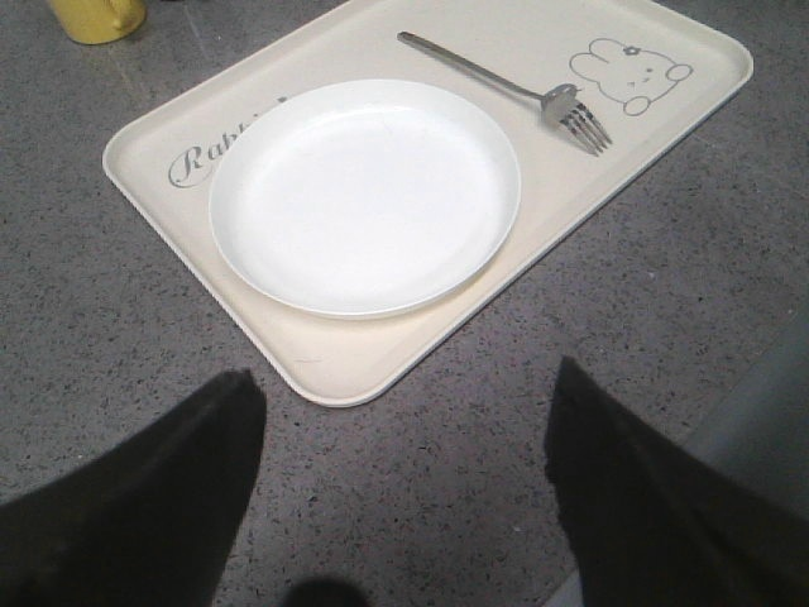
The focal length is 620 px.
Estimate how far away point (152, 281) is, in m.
0.361
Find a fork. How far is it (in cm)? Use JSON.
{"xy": [563, 110], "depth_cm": 39.8}
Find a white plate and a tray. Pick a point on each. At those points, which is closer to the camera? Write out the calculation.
White plate: pixel (367, 195), depth: about 38.1 cm
Tray: pixel (599, 44), depth: about 45.3 cm
Compare the depths: 38.1 < 45.3
Answer: white plate
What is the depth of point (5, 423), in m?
0.318
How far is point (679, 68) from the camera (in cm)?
43.1
